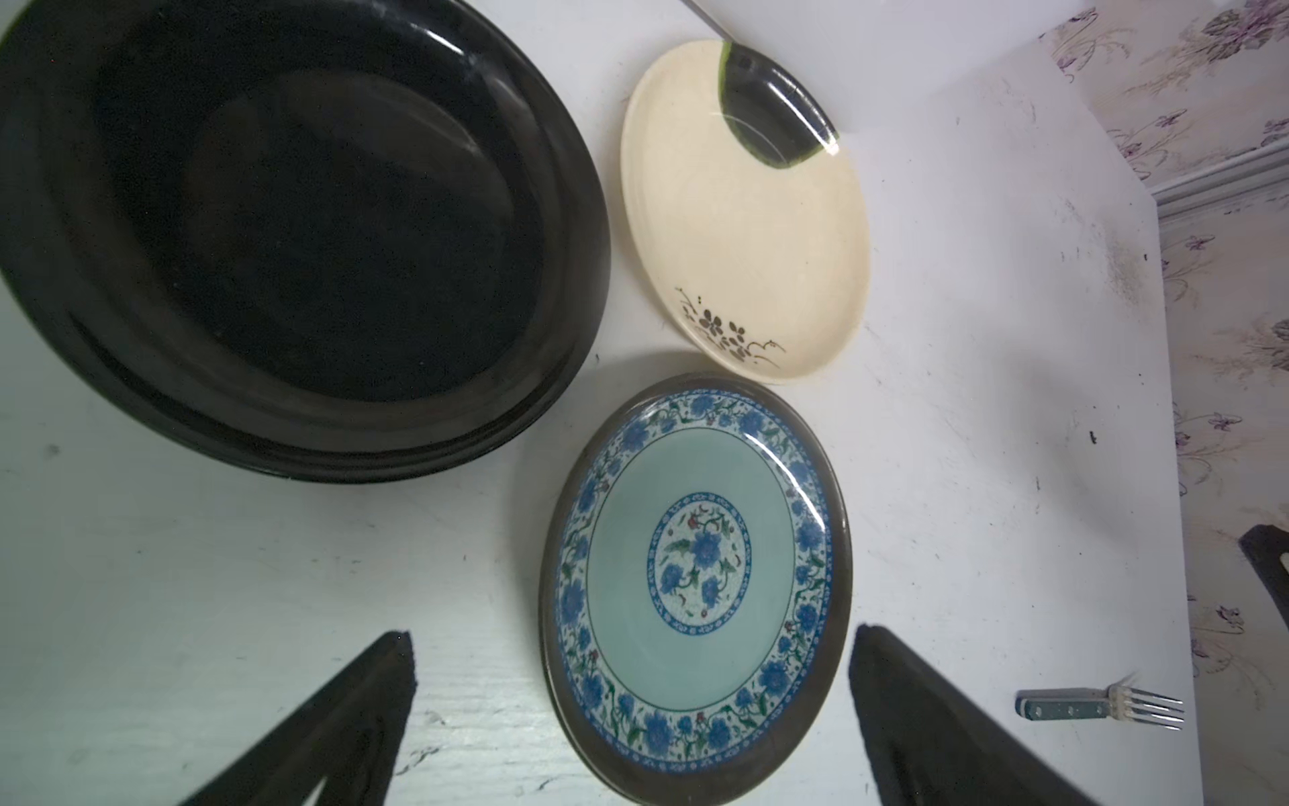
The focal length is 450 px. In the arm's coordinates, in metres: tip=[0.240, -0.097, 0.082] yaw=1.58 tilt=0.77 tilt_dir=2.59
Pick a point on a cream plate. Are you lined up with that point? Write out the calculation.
Cream plate: pixel (740, 186)
Where the gripper would land if it went straight down: (548, 596)
Error right in the picture ≈ 0.098 m
Error up in the picture ≈ 0.169 m
Picture right, in the arm's axes = (cos(yaw), sin(yaw)) = (cos(1.58), sin(1.58)) = (-0.009, 1.000)
Picture up, in the arm's axes = (-sin(yaw), cos(yaw)) = (-1.000, -0.009)
Move = error right * picture right + error up * picture up = 0.098 * (-0.009, 1.000) + 0.169 * (-1.000, -0.009) = (-0.170, 0.096) m
Target = tip + move = (0.240, -0.097) + (-0.170, 0.096) = (0.070, -0.001) m
Distance to move = sqrt((-0.170)^2 + 0.096^2) = 0.195 m
Lined up (within 0.02 m)? 0.195 >= 0.02, so no
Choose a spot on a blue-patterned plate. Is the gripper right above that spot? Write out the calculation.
Blue-patterned plate: pixel (695, 569)
Where the gripper would land if it went straight down: (548, 596)
Error right in the picture ≈ 0.070 m
Error up in the picture ≈ -0.001 m
Picture right, in the arm's axes = (cos(yaw), sin(yaw)) = (cos(1.58), sin(1.58)) = (-0.009, 1.000)
Picture up, in the arm's axes = (-sin(yaw), cos(yaw)) = (-1.000, -0.009)
Move = error right * picture right + error up * picture up = 0.070 * (-0.009, 1.000) + (-0.001) * (-1.000, -0.009) = (0.000, 0.070) m
Target = tip + move = (0.240, -0.097) + (0.000, 0.070) = (0.240, -0.027) m
Distance to move = sqrt(0.000^2 + 0.070^2) = 0.070 m
Lined up (within 0.02 m)? 0.070 >= 0.02, so no
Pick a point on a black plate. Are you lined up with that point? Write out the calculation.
Black plate: pixel (306, 219)
Where the gripper would land if it went straight down: (548, 596)
Error right in the picture ≈ -0.074 m
Error up in the picture ≈ 0.106 m
Picture right, in the arm's axes = (cos(yaw), sin(yaw)) = (cos(1.58), sin(1.58)) = (-0.009, 1.000)
Picture up, in the arm's axes = (-sin(yaw), cos(yaw)) = (-1.000, -0.009)
Move = error right * picture right + error up * picture up = -0.074 * (-0.009, 1.000) + 0.106 * (-1.000, -0.009) = (-0.105, -0.075) m
Target = tip + move = (0.240, -0.097) + (-0.105, -0.075) = (0.135, -0.172) m
Distance to move = sqrt((-0.105)^2 + (-0.075)^2) = 0.129 m
Lined up (within 0.02 m)? 0.129 >= 0.02, so no
